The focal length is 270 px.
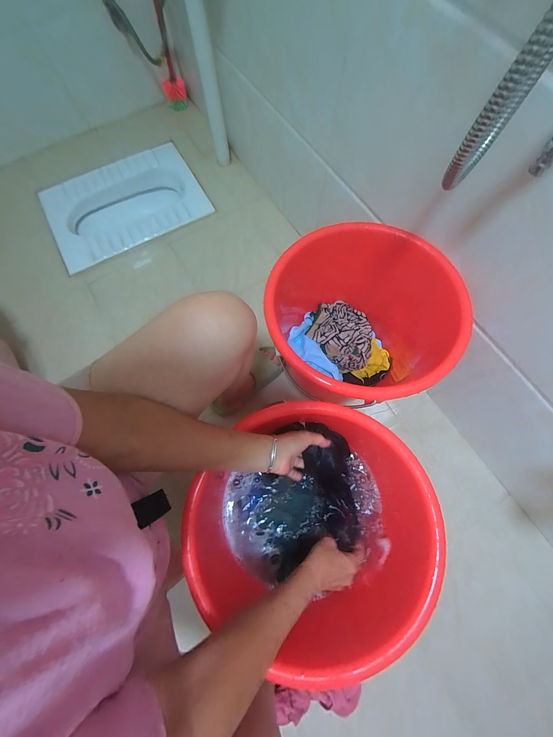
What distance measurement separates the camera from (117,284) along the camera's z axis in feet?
3.118

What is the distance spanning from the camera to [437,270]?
52.8cm

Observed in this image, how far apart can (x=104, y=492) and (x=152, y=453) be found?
0.215 ft

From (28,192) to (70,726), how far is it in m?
1.524

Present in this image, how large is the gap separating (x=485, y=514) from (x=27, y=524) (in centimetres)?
91.2

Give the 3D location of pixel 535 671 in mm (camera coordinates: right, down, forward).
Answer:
(580, 678, 603)

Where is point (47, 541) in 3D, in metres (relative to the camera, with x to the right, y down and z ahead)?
(-0.164, 0.125, 0.194)

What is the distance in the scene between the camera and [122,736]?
19.1 cm

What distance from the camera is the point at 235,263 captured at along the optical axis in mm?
1023

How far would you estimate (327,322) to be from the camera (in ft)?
2.438

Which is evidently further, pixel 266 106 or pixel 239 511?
pixel 266 106

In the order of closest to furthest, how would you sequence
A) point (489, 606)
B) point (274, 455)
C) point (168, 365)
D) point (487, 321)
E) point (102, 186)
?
1. point (168, 365)
2. point (274, 455)
3. point (487, 321)
4. point (489, 606)
5. point (102, 186)

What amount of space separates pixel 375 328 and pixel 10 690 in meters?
0.803

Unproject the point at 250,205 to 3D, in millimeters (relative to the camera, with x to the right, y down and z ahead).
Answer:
(-96, -607, 1002)

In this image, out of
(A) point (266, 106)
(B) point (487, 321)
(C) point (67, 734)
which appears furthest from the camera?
(A) point (266, 106)

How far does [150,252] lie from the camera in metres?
0.949

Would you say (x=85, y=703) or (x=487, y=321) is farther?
(x=487, y=321)

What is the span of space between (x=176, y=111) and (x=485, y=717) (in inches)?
82.98

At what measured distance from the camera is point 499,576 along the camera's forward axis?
2.160 feet

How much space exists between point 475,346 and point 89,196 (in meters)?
1.393

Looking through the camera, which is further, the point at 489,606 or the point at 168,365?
the point at 489,606

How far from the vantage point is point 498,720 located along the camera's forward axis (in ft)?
1.915

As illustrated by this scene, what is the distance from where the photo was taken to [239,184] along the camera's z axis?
3.500 ft
